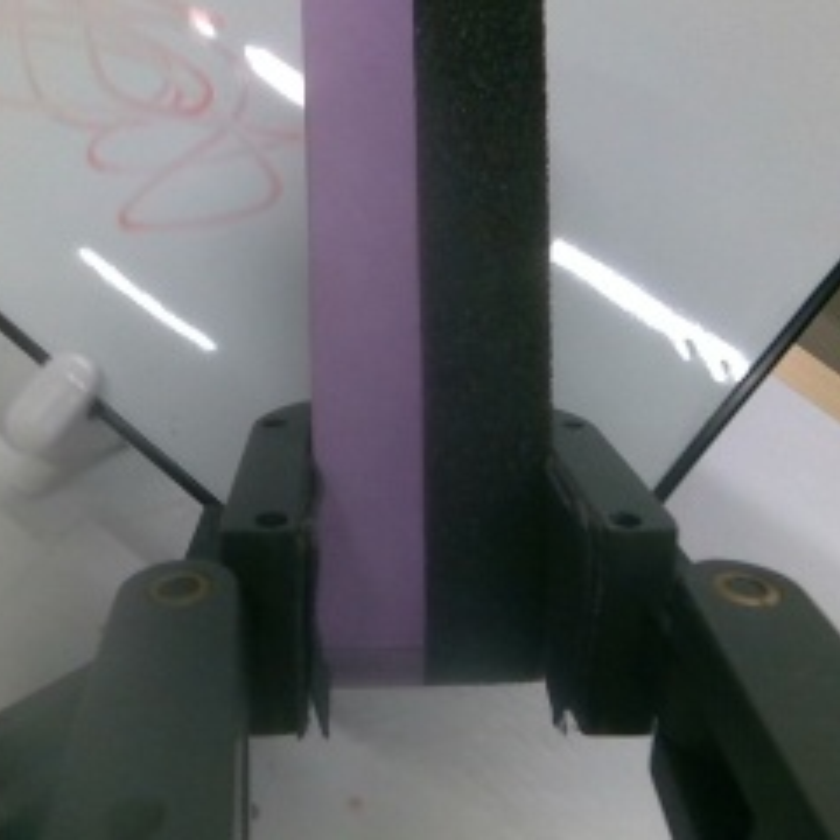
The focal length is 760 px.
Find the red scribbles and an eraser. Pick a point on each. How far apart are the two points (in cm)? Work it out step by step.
Red scribbles: pixel (120, 120), depth ≈ 16.3 cm
Eraser: pixel (425, 330), depth ≈ 7.5 cm
Gap across the image ≈ 7.9 cm
Depth gap = 16.3 − 7.5 = 8.8 cm
Total distance = √(gap across the image² + depth gap²) = √(7.9² + 8.8²) = 11.8 cm
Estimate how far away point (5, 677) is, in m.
0.14
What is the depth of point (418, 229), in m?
0.07
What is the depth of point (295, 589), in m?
0.07
